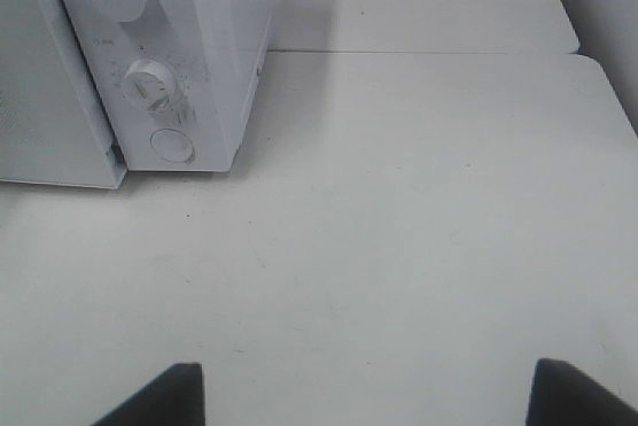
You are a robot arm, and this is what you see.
Estimate the distance between the fingertips and the microwave at (x=208, y=69). In cm, please. Round it.
about 39 cm
